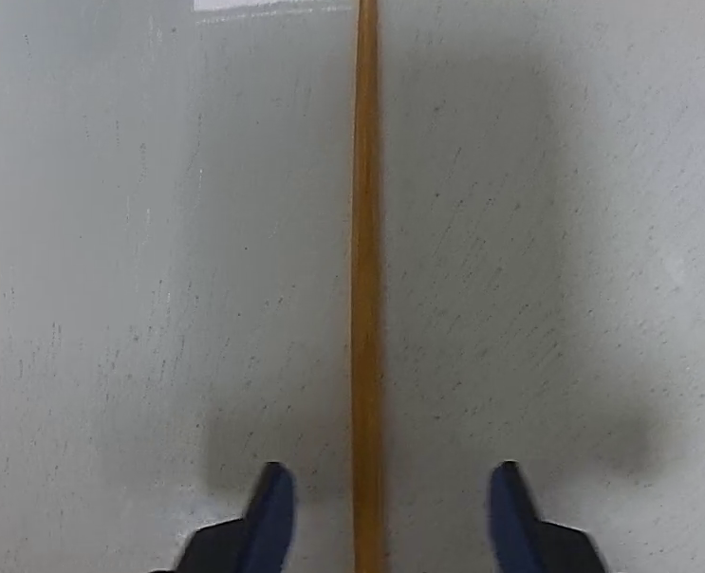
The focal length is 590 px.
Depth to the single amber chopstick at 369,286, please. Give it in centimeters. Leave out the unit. 14.1
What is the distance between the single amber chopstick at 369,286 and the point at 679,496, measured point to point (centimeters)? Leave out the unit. 9.8
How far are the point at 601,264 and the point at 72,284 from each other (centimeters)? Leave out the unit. 13.8
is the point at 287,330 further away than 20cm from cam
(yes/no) no
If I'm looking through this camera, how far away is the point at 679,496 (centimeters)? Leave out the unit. 12.9
